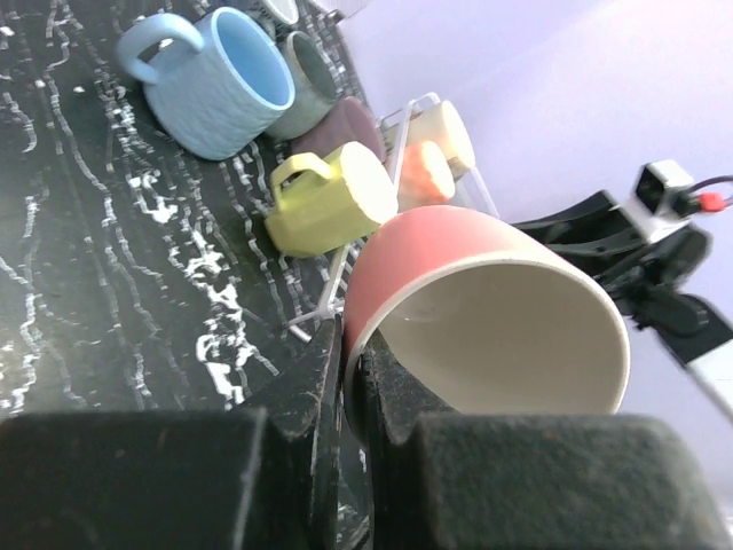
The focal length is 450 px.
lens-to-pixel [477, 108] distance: 77.3 cm
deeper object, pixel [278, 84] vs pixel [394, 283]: pixel [278, 84]
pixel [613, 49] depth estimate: 66.9 cm
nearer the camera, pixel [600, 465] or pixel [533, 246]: pixel [600, 465]
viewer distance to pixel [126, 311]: 29.5 cm
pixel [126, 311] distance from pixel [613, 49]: 75.0 cm
